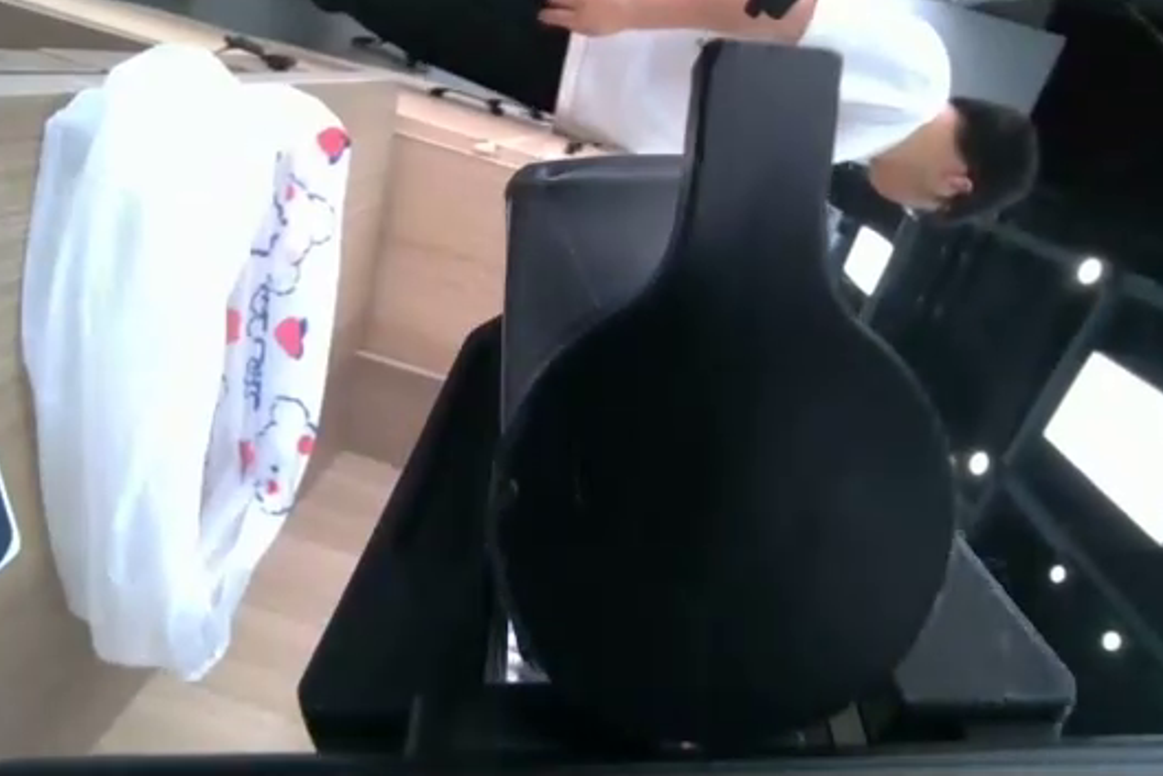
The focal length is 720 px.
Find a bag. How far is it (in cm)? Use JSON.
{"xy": [179, 300], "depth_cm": 35.2}
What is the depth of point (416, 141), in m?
0.82
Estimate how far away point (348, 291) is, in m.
0.81
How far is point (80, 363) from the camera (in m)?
0.36
